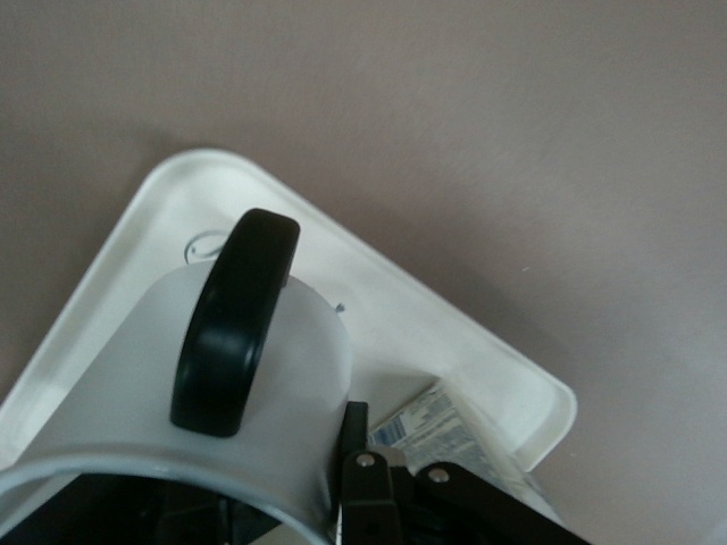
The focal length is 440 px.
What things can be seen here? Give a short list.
White cup, white tray, printed packet, black gripper
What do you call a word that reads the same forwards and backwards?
A palindrome
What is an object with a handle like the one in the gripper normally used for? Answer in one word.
Drinking
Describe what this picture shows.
A white cup with a black handle is held by a black gripper above a white tray with a clear printed packet, on a plain greyish-brown surface.
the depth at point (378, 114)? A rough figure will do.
21 centimetres
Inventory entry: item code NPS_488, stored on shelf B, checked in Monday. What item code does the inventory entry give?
NPS_488
